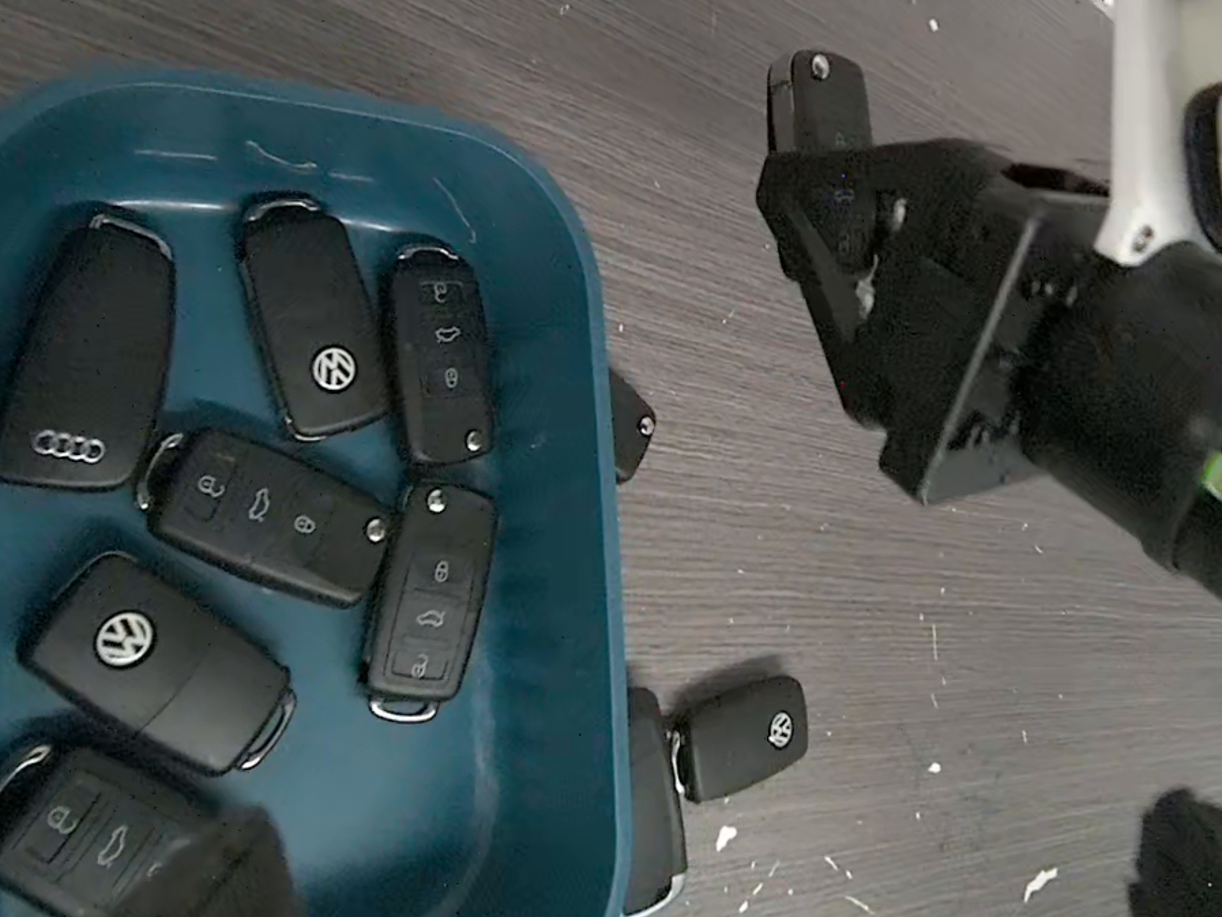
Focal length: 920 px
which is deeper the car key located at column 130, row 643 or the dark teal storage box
the dark teal storage box
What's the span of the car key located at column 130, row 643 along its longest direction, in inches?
2.6 inches
